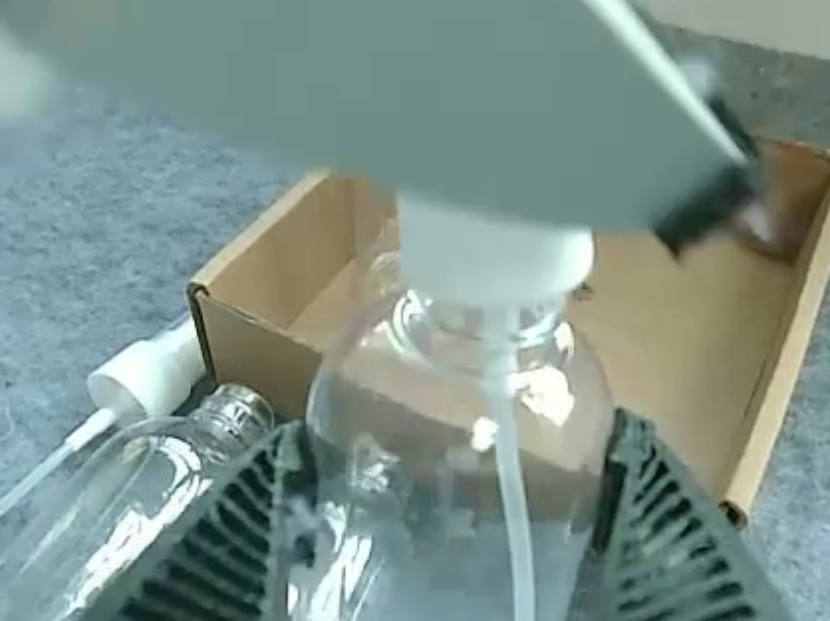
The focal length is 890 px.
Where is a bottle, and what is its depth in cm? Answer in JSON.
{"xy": [435, 586], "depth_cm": 12.0}
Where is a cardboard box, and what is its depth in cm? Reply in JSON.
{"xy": [699, 334], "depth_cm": 29.3}
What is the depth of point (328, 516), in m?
0.12
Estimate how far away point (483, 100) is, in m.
0.07
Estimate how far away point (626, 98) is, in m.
0.08
